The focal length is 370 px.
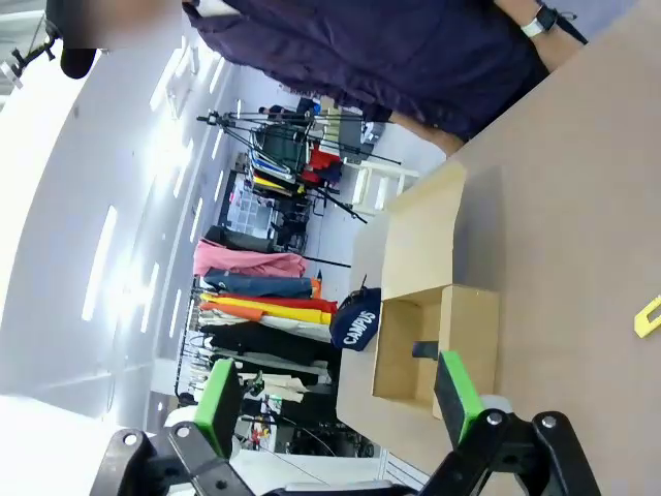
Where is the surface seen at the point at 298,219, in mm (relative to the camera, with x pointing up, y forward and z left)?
(581, 6065, 521)

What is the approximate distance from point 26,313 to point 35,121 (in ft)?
3.989

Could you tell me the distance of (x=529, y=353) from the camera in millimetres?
414

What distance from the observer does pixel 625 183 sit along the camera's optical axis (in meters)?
0.304

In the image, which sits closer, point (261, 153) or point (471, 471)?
point (471, 471)

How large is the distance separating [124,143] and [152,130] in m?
0.789

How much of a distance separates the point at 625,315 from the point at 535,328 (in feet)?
0.447

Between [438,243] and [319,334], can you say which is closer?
[438,243]

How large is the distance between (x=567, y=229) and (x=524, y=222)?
8.3 cm

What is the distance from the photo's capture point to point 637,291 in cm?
27.6

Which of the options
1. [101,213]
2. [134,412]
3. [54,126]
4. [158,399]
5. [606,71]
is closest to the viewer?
[606,71]

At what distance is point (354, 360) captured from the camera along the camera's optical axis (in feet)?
3.330

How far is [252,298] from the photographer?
2.065m

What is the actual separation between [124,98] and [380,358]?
329.9 cm

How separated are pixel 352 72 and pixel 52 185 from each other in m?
2.359

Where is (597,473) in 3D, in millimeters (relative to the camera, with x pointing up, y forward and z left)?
(-219, 259, -267)

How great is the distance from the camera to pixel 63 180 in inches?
83.57

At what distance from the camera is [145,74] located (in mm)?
3114

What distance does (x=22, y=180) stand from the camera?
1.632 metres

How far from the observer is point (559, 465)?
0.260 feet

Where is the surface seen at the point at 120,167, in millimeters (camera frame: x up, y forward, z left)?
(840, 3148, 2026)

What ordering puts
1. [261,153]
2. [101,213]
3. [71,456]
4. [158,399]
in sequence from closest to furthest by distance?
[71,456], [101,213], [261,153], [158,399]

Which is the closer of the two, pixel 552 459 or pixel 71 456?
pixel 552 459
